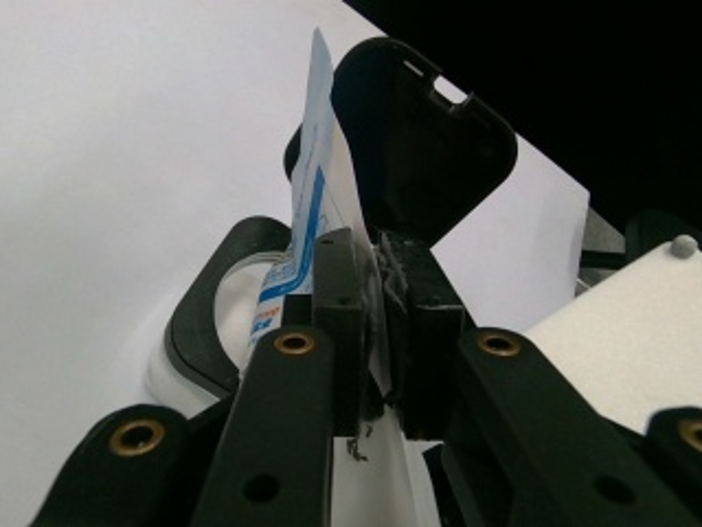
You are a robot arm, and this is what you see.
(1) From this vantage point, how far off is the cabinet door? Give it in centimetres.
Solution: I can't see the cabinet door here.
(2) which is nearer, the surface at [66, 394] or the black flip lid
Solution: The black flip lid, by the look of it.
